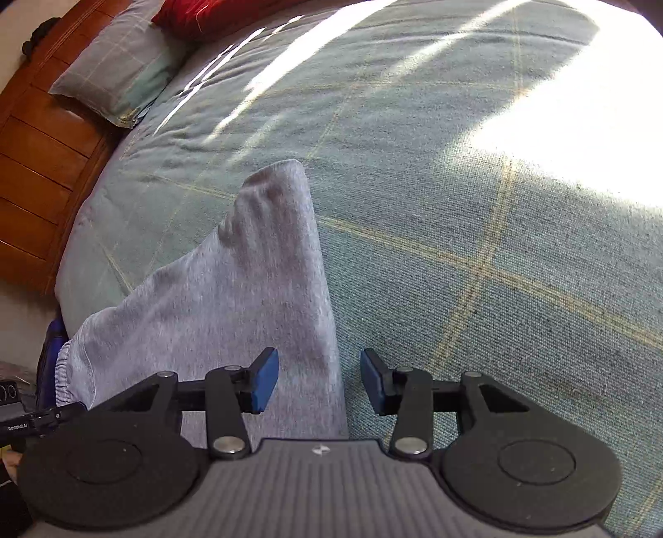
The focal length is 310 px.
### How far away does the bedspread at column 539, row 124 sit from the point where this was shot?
The bedspread at column 539, row 124 sits 14.7 cm from the camera.

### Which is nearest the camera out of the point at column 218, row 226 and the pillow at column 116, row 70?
Of the pillow at column 116, row 70 and the point at column 218, row 226, the one nearer the lens is the point at column 218, row 226.

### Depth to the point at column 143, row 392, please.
The distance from the camera to the point at column 143, row 392 is 7.5 cm.

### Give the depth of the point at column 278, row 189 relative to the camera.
The distance from the camera to the point at column 278, row 189 is 19.8 cm.

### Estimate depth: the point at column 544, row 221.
The z-distance from the camera to the point at column 544, row 221 is 13.3 cm.

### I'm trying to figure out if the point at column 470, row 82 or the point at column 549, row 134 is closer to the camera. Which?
In the depth comparison of the point at column 470, row 82 and the point at column 549, row 134, the closer one is the point at column 549, row 134.

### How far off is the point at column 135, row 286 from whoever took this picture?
In camera coordinates, the point at column 135, row 286 has a depth of 33.6 cm.

